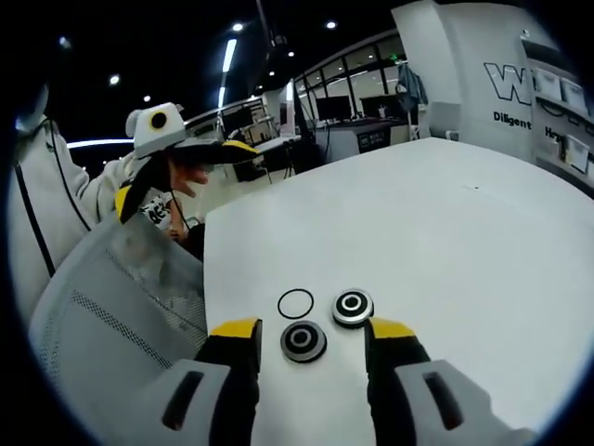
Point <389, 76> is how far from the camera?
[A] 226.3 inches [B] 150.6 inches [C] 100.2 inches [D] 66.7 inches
[C] 100.2 inches
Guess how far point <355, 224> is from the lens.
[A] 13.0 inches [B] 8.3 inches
[A] 13.0 inches
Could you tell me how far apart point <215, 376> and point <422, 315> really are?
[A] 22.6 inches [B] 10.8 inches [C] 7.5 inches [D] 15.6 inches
[C] 7.5 inches
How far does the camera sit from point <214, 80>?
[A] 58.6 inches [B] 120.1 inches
[B] 120.1 inches
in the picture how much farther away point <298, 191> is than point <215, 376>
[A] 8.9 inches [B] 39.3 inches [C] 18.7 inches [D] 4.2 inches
[C] 18.7 inches
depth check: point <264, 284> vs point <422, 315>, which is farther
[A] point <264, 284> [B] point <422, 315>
[A] point <264, 284>
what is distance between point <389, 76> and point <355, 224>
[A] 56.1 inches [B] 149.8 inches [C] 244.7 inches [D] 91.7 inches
[B] 149.8 inches
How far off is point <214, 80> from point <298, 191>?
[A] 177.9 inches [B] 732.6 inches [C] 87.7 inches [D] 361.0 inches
[A] 177.9 inches
